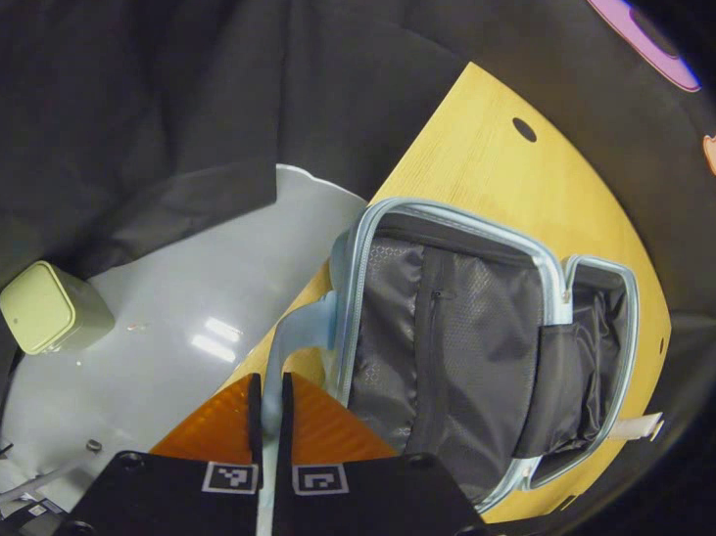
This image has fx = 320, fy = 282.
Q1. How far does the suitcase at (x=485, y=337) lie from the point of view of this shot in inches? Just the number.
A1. 9.7

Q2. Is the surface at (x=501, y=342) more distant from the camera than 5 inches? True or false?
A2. true

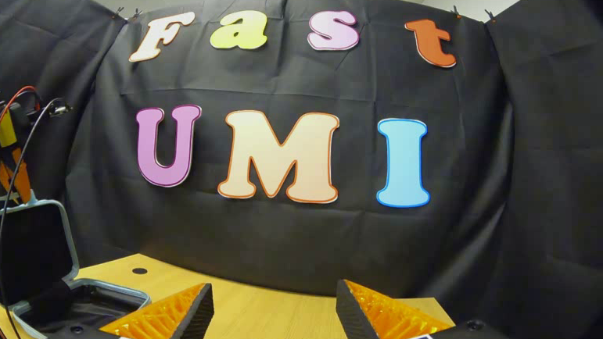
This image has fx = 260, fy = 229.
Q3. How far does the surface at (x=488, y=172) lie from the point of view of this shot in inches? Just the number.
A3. 27.7

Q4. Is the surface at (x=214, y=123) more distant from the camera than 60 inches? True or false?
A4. false

